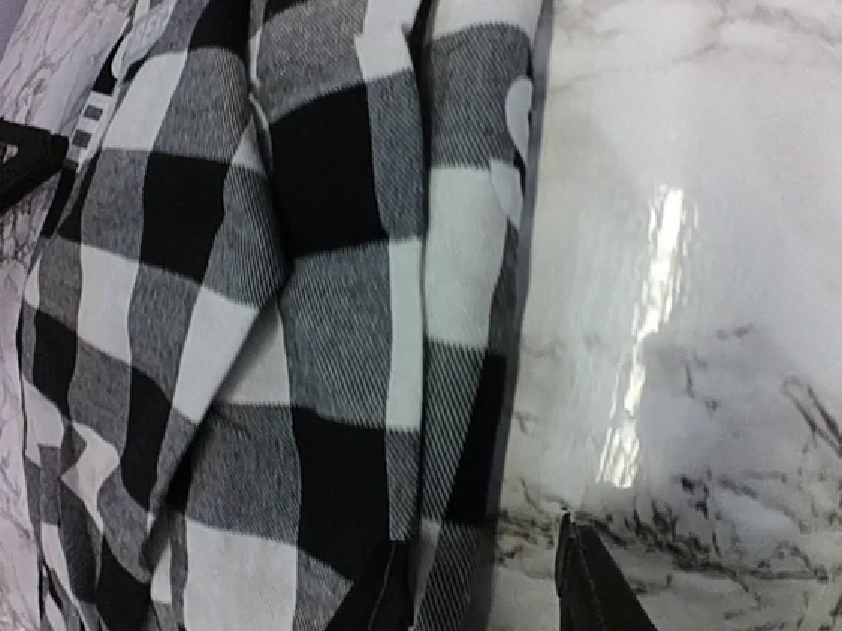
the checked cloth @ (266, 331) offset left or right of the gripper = 5.2 cm left.
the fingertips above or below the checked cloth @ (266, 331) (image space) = Below.
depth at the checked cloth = 12.5 cm.
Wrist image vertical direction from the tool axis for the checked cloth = Up.
